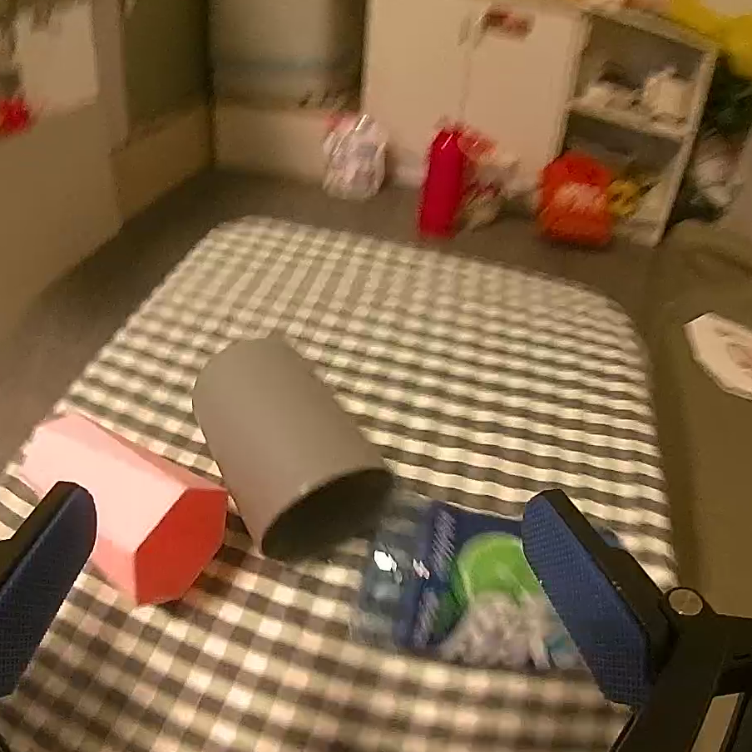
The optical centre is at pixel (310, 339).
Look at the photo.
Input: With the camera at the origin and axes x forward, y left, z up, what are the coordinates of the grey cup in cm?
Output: [20.5, 0.5, -5.3]
